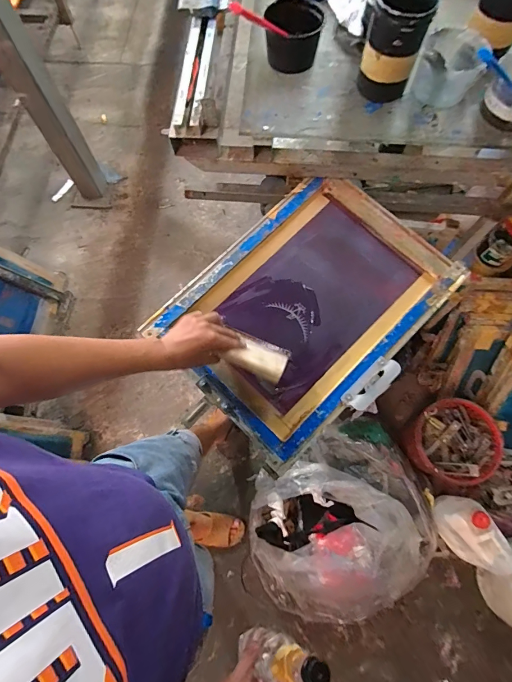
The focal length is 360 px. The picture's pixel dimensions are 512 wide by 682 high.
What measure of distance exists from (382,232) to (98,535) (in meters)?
0.733

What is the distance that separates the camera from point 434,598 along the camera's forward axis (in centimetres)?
112.7

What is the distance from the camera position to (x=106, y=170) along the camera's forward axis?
1.720 meters

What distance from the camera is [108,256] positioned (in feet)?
5.241

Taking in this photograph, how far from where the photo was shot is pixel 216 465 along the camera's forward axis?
130.4 centimetres

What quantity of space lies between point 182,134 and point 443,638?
1.527 meters

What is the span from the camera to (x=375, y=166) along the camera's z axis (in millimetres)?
757

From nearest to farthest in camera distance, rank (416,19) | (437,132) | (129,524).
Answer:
(129,524), (416,19), (437,132)

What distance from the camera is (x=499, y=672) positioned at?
1.029 m

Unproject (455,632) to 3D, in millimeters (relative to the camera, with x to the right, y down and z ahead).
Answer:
(595, 872, 1084)

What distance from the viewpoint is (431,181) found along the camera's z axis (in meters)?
0.758

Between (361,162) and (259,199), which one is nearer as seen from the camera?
(361,162)

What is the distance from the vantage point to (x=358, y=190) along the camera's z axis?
2.562ft

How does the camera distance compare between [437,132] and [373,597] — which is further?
[373,597]

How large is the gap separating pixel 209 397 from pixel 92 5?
2.584 meters

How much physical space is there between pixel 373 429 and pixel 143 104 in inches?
72.66

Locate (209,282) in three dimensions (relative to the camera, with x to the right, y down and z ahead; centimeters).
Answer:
(-9.7, -12.1, 74.7)

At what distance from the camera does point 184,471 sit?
697mm

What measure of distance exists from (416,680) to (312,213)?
136.2 centimetres

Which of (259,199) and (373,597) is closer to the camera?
(259,199)

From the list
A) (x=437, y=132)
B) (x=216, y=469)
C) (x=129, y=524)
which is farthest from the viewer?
(x=216, y=469)

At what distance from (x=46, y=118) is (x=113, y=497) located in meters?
1.533

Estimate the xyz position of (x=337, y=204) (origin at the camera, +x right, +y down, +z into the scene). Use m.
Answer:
(0.179, -0.300, 0.800)
